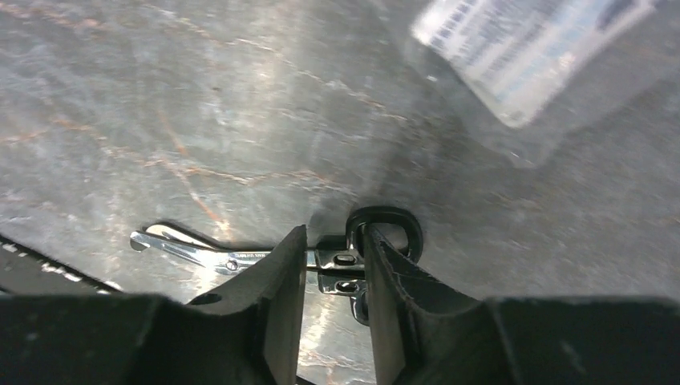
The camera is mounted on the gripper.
Need depth of the surface at column 494, row 270 from the camera. Use inches. Reply in plain English.
I'd estimate 5.8 inches.
Distance between the surface at column 92, row 224 and the surface at column 494, row 270 please
Use inches. Reply in plain English.
8.0 inches or so.
So how far away from us is the surface at column 214, row 87 in this picture, in inches? Reply in plain English.
5.4 inches or so.
